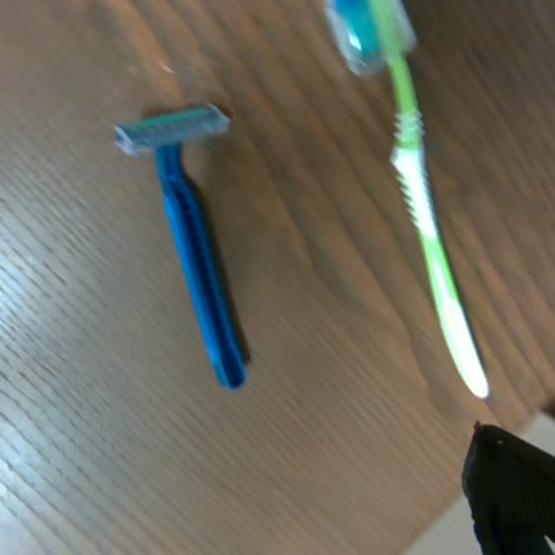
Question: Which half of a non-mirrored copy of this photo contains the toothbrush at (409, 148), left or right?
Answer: right

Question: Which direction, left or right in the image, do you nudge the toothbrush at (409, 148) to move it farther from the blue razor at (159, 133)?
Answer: right

